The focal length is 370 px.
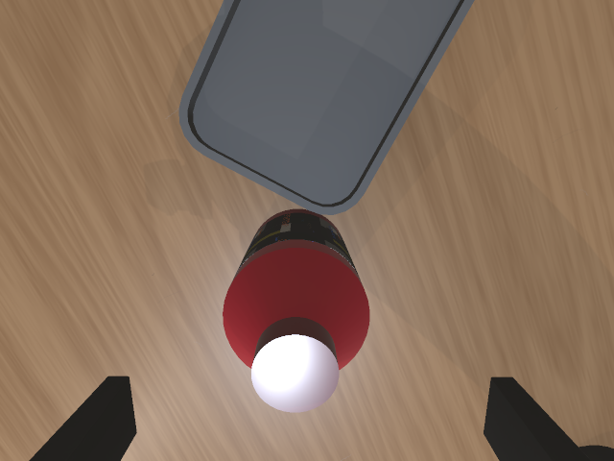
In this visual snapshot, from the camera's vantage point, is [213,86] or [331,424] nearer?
[213,86]

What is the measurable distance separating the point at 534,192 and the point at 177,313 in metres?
0.262

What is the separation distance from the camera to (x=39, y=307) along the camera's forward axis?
26.6cm

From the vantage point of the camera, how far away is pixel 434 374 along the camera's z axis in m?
0.284

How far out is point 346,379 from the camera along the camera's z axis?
0.930 ft

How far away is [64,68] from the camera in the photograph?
230mm

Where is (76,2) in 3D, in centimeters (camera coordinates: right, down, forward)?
(-13.7, -13.5, 22.2)

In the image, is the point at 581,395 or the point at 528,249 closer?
the point at 528,249

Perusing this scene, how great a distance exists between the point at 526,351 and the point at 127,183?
12.19 inches

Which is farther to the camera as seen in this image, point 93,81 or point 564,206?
point 564,206

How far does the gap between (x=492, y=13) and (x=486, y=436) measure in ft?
0.768

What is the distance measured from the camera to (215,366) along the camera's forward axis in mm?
279

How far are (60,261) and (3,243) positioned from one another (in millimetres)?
39

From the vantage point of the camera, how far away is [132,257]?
259mm

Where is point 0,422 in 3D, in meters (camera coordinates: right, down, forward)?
(-0.235, 0.147, 0.287)

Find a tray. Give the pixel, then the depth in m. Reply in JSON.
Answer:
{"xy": [313, 90], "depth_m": 0.232}

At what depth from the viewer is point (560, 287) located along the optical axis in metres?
0.269

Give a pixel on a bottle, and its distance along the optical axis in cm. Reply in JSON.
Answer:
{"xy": [296, 310], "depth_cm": 14.1}

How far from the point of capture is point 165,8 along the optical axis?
0.732 ft
